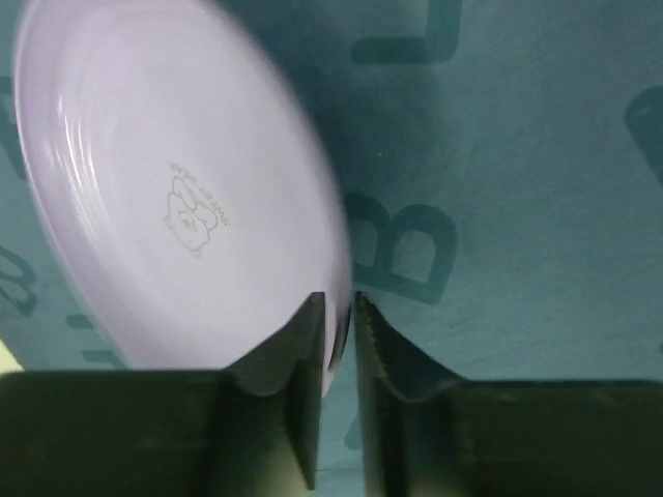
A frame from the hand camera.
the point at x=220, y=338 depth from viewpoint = 21.8 centimetres
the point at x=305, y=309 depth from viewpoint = 12.4 centimetres
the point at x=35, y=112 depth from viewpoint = 19.8 centimetres
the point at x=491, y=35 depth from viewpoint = 13.3 centimetres
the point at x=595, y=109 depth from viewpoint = 13.2 centimetres
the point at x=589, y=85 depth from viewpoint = 12.9 centimetres
